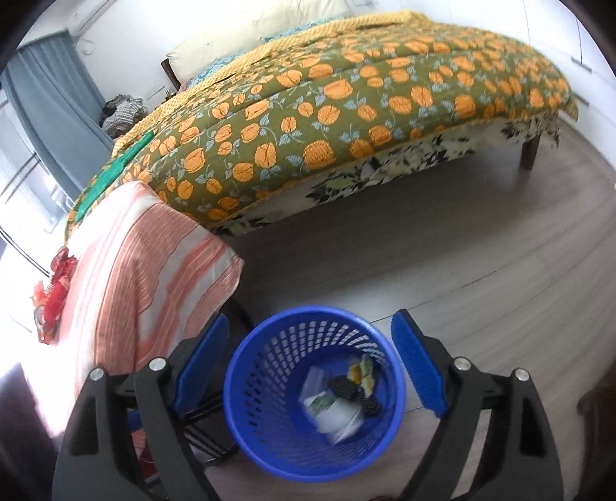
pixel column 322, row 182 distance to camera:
52 centimeters.
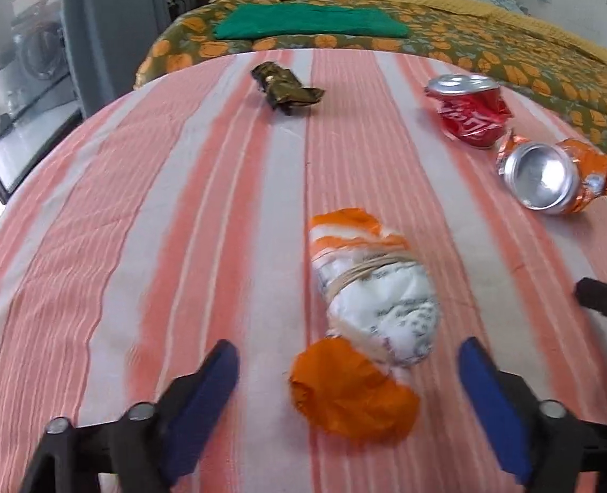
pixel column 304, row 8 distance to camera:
60 centimeters.
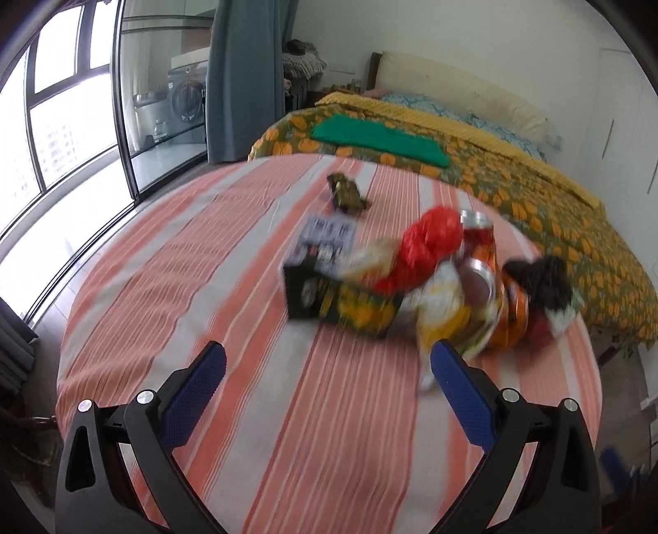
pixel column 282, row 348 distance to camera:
18 centimeters.
